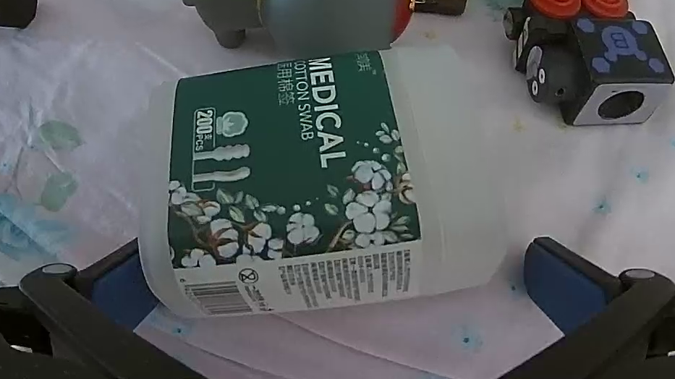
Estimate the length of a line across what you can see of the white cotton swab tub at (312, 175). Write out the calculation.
Real span ≈ 6.2 cm
Edges: (301, 61), (331, 309)
Span in the image = √((331 − 301)² + (309 − 61)²) = 250 px
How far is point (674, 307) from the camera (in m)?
0.077
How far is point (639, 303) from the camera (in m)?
0.075
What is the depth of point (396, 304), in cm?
14.3
